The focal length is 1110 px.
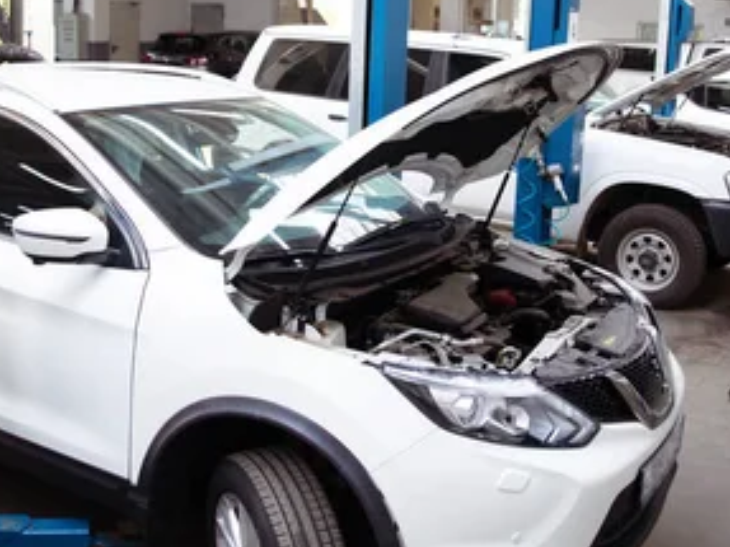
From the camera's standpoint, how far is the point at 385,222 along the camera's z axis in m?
3.44

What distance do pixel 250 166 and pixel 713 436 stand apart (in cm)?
247

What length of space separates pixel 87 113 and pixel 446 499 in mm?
1666

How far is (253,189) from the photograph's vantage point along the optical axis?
3.35m

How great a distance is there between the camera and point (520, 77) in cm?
300

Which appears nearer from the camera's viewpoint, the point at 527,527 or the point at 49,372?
the point at 527,527

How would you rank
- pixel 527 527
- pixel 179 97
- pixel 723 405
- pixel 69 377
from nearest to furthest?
pixel 527 527 < pixel 69 377 < pixel 179 97 < pixel 723 405

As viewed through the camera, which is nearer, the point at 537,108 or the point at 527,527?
the point at 527,527

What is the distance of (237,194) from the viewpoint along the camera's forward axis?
3289 mm

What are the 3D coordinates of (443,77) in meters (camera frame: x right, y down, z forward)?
(0.50, -1.25, 7.06)

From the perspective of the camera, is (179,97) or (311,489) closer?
(311,489)

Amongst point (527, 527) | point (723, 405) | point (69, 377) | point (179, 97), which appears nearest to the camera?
point (527, 527)

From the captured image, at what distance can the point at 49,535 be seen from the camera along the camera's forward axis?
3.08 meters

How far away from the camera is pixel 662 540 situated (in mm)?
3758

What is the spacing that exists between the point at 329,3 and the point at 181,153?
8.43 m

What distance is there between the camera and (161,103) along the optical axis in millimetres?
3614

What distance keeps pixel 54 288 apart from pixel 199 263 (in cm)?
47

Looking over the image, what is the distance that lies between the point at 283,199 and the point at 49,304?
0.83 meters

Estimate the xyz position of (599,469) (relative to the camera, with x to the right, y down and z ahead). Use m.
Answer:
(0.54, 0.45, 2.55)

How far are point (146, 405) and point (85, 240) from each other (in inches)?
18.0

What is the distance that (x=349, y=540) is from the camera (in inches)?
111

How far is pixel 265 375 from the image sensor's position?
105 inches

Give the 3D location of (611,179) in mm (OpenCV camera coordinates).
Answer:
(1507, -576, 6745)
